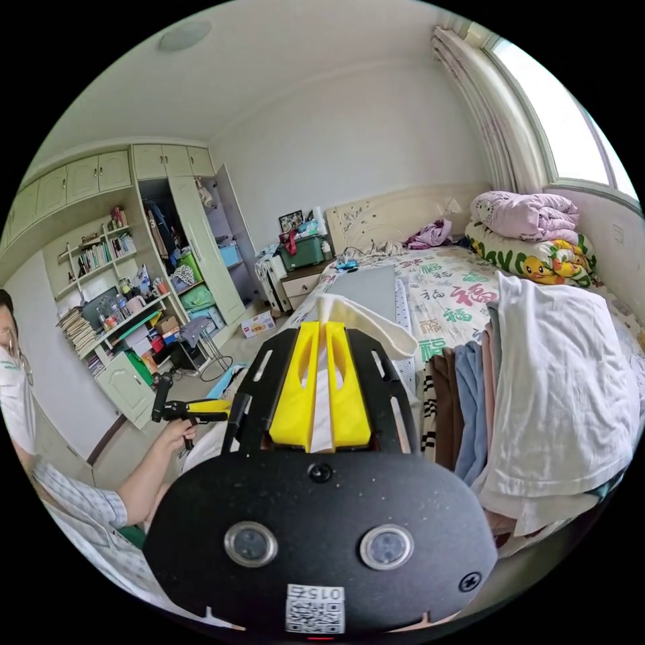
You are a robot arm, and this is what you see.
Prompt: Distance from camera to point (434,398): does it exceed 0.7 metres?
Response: no

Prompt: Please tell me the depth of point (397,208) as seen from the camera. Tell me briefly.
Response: Maybe 1.90 metres.

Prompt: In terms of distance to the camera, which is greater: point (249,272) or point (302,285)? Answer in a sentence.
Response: I think point (249,272).

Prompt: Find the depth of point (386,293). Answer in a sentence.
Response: Its depth is about 1.03 metres.

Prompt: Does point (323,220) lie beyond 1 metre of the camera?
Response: yes

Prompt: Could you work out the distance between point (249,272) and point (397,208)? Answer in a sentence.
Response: That's roughly 2.44 metres.

